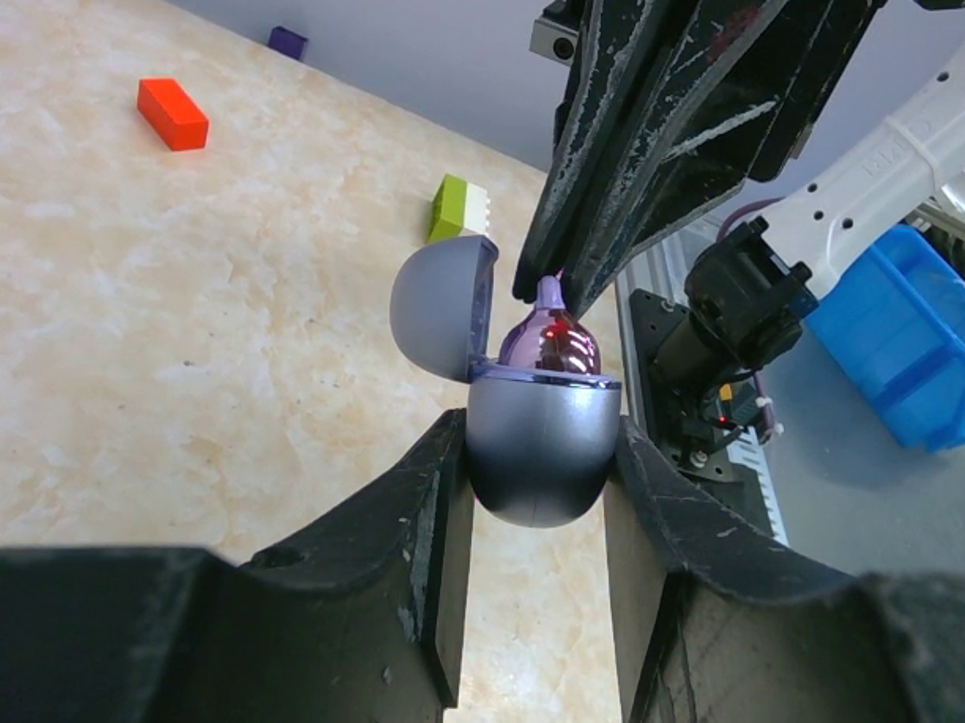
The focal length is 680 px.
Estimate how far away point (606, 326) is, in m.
0.597
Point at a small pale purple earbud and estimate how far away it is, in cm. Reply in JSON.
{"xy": [549, 298], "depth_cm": 12.6}
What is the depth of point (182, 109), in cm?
48.4
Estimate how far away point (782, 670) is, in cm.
4.0
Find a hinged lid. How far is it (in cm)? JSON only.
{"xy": [442, 304], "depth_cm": 11.5}
